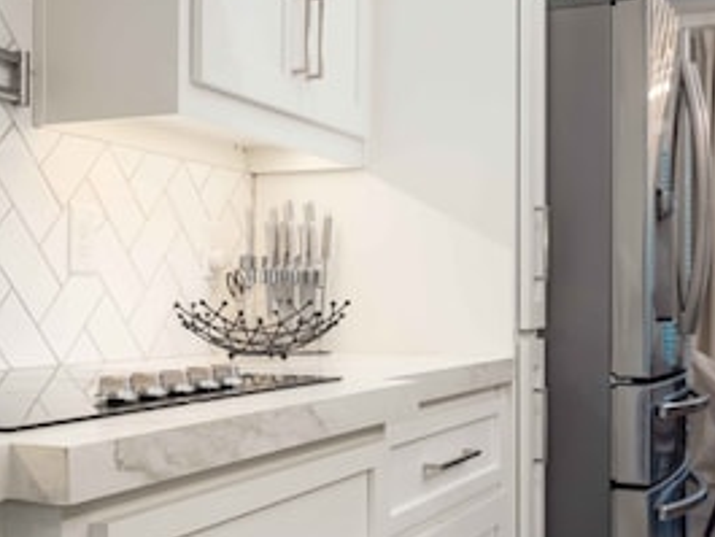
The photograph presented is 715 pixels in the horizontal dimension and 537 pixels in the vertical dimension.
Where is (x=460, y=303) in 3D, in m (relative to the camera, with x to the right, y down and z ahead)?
(0.21, 0.07, 2.34)

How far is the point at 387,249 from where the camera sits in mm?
2416

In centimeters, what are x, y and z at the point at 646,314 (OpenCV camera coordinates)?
(62, 10, 243)

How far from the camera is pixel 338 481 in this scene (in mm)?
1455

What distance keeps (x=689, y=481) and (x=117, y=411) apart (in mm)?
2041

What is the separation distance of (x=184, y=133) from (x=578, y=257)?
0.95m

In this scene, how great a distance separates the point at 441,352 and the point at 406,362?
29 cm

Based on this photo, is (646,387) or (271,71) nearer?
(271,71)

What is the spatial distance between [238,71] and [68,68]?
0.28 meters

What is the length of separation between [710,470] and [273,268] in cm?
458

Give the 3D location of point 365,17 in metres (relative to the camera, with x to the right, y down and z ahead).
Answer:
(0.01, -0.54, 2.37)

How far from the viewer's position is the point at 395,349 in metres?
2.40

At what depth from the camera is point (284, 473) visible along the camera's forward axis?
1290 millimetres

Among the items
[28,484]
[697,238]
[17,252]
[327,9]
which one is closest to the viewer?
[28,484]

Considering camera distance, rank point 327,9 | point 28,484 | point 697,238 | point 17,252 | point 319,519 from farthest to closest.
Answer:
point 697,238 → point 327,9 → point 17,252 → point 319,519 → point 28,484

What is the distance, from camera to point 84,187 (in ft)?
6.30

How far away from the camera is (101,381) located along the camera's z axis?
134 centimetres

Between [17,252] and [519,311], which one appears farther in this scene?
[519,311]

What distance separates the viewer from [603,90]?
8.16 feet

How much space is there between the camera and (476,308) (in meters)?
2.32

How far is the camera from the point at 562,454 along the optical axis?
8.23 ft

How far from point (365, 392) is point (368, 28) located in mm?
1148
